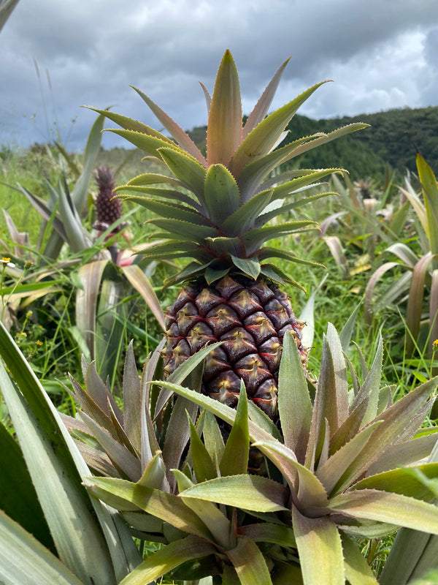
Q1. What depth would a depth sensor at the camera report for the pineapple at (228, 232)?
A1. The depth is 51 cm.

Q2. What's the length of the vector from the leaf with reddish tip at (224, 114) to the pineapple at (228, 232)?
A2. Close to 9 cm.

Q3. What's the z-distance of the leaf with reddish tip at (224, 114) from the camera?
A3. It's 48 cm away.

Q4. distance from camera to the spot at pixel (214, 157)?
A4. 50 cm, roughly.

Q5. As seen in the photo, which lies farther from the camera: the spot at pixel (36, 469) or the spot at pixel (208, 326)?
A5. The spot at pixel (208, 326) is farther.

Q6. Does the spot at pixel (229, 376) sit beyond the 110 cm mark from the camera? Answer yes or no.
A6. no

